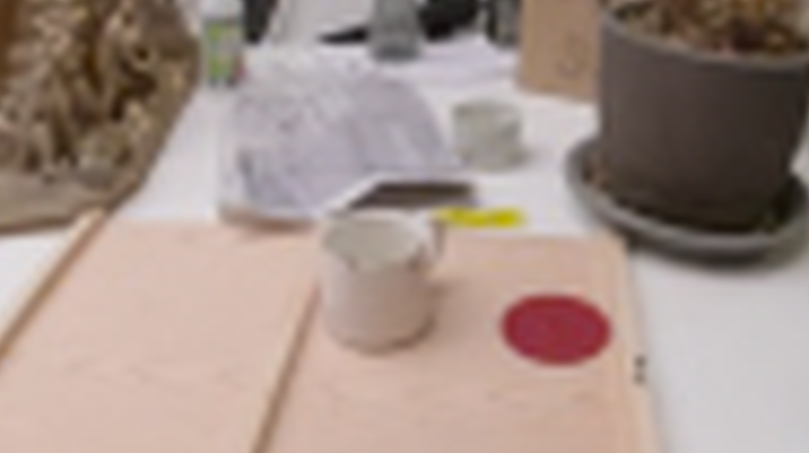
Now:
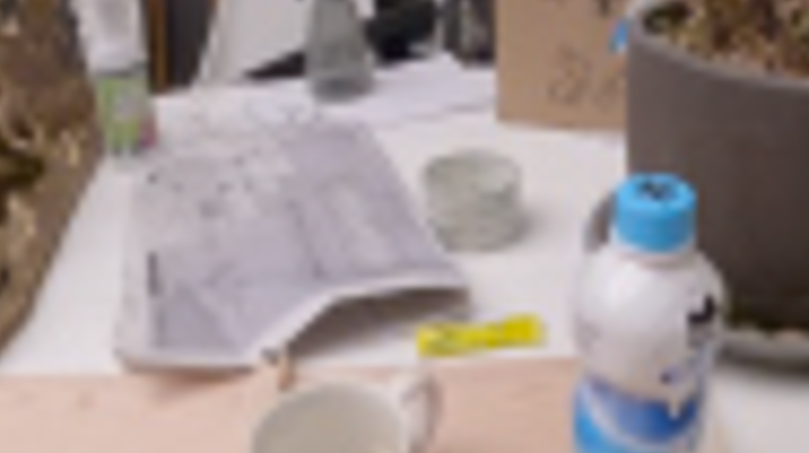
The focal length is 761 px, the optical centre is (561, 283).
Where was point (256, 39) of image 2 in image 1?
[325, 11]
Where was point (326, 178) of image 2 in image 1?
[378, 113]
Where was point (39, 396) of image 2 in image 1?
[150, 232]
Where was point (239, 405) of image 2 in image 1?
[305, 245]
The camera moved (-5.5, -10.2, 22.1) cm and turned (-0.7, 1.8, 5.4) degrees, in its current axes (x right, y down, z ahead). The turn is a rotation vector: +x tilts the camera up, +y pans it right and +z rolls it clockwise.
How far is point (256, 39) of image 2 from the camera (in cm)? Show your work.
Match in image 1: (325, 11)
Lens distortion: too large to triangulate
Estimated depth ≈ 163.7 cm
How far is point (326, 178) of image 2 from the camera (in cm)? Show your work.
Match in image 1: (378, 113)
Lens distortion: too large to triangulate
Estimated depth ≈ 70.3 cm
